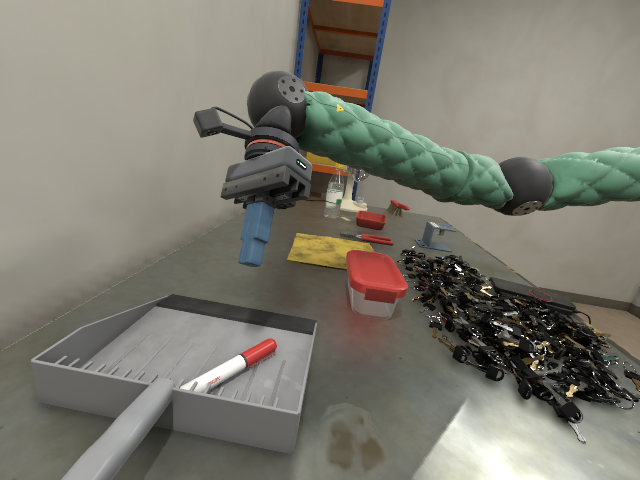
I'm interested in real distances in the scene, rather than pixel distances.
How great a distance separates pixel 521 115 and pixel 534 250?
1.20 meters

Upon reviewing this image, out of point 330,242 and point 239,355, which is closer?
point 239,355

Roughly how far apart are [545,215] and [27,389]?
3.25 m

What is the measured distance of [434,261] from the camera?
0.77 meters

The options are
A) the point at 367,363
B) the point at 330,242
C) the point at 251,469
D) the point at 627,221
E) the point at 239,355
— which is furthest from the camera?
the point at 627,221

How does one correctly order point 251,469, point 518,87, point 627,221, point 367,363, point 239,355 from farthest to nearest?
1. point 627,221
2. point 518,87
3. point 367,363
4. point 239,355
5. point 251,469

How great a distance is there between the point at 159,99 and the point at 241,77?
0.45m

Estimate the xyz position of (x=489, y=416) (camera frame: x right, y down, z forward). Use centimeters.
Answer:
(19.5, 20.3, 33.3)

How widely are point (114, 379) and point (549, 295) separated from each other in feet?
2.64

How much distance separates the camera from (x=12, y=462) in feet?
0.73

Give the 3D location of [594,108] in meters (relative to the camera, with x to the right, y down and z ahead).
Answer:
(2.178, -1.043, 2.292)

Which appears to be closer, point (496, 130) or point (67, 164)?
point (67, 164)

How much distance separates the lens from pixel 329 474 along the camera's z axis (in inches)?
9.77

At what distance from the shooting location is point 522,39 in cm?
220.6

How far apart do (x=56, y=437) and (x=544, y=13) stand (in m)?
3.26

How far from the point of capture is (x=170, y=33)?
1.828 feet

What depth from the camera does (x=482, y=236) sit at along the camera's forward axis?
2.67 m

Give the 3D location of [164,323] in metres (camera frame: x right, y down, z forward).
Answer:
(-0.214, 0.115, 0.398)

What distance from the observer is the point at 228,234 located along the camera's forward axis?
2.618 ft

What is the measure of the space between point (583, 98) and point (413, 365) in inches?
118.20

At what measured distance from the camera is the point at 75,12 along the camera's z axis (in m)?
0.37

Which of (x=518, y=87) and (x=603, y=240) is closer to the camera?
(x=518, y=87)

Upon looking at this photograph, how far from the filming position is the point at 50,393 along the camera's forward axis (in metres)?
0.27
